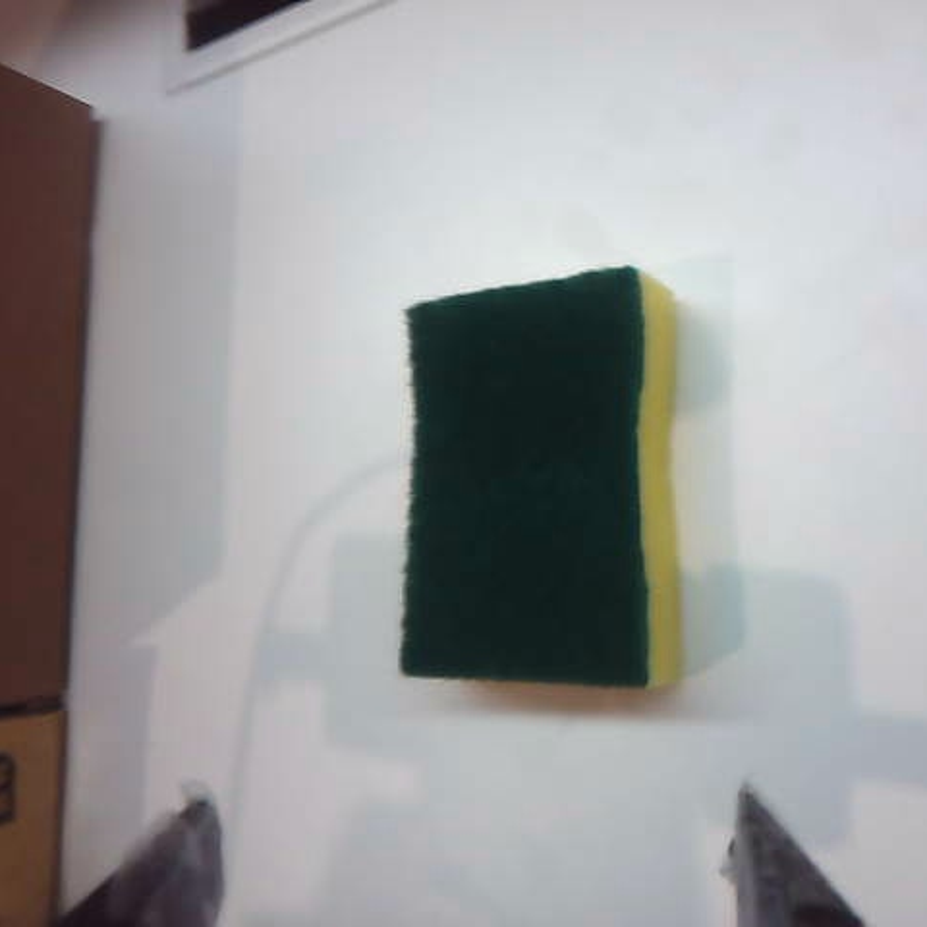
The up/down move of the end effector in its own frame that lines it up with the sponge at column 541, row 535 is 2.1in down.
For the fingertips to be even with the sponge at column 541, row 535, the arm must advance 4.7in.
